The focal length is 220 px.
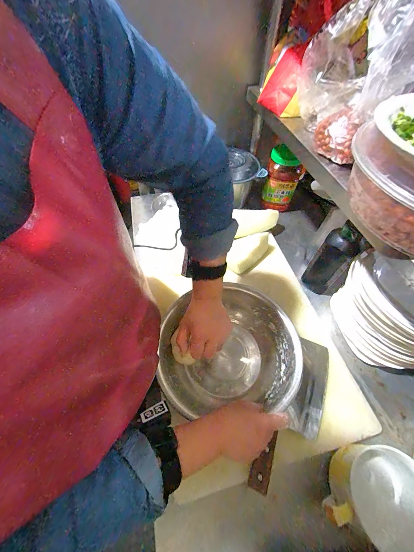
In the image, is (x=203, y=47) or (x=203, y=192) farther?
(x=203, y=47)

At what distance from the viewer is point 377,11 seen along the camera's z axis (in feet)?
1.029

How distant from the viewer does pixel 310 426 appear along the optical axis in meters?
0.421

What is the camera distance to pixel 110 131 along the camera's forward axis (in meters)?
0.210

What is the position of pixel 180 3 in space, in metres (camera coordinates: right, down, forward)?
(-0.072, -0.738, 0.609)

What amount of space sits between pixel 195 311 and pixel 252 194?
51.2 centimetres

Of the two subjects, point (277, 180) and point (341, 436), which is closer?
point (341, 436)

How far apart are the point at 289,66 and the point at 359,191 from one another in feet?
1.252

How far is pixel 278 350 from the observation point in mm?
477

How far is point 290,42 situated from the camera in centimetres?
49.4

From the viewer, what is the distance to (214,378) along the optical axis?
46.7 cm

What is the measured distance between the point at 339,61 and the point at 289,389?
0.590m

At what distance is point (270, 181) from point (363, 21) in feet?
1.187

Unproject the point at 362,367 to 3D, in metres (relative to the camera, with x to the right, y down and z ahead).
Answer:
(0.353, 0.207, 0.509)

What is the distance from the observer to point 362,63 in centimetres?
40.5

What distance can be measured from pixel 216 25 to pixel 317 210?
0.577 m

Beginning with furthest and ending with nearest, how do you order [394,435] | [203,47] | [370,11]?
1. [203,47]
2. [394,435]
3. [370,11]

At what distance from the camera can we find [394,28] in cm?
29.6

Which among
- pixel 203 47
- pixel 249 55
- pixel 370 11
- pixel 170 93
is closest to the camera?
pixel 170 93

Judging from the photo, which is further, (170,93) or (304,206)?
(304,206)

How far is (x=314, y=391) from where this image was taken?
17.91 inches

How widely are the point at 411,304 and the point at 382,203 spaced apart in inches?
9.33

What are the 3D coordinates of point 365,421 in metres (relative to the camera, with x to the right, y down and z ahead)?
(0.309, 0.283, 0.438)
